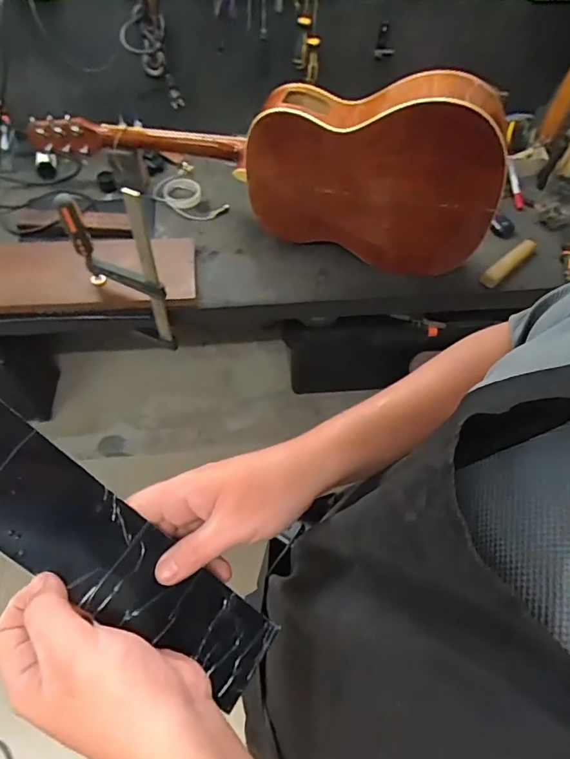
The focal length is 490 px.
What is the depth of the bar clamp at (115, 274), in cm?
92.8
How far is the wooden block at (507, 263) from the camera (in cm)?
109.5
